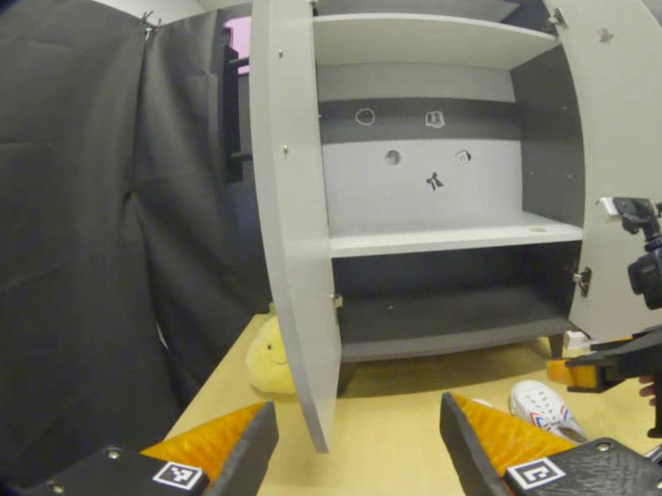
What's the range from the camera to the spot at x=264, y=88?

about 18.7 centimetres

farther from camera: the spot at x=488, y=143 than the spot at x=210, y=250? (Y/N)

N

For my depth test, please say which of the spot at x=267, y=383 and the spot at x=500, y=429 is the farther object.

the spot at x=267, y=383

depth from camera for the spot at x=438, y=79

about 58.9 centimetres

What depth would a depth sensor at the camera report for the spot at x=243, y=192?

about 81.1 centimetres

